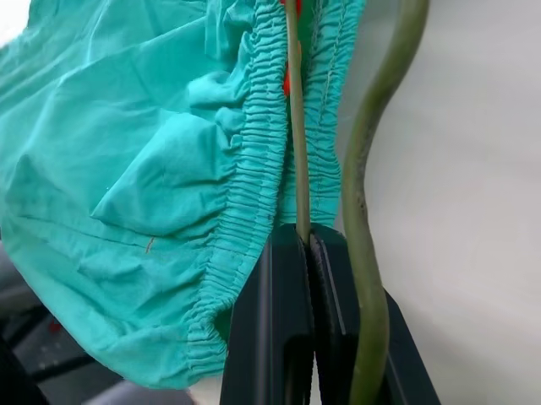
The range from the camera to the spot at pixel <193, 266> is 0.12m.
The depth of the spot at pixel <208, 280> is 0.11m.
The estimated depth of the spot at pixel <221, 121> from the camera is 0.12m.
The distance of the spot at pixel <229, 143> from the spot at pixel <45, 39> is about 0.24m.
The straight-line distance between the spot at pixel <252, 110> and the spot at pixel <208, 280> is 0.06m.
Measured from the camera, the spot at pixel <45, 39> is 0.26m away.
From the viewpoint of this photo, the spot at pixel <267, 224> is 0.11m away.
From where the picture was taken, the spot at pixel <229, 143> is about 0.12m away.
